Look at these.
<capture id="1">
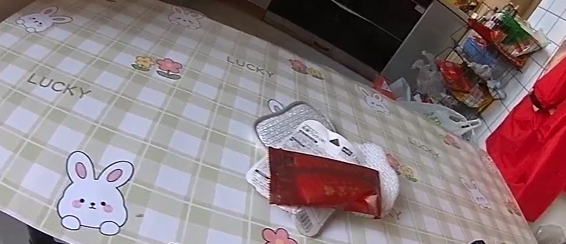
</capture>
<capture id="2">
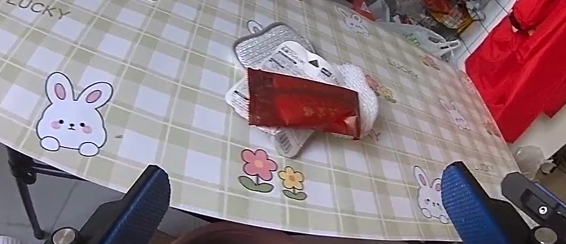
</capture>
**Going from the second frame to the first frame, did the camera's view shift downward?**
No.

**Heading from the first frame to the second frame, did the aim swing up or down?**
Down.

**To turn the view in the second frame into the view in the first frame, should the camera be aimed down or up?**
Up.

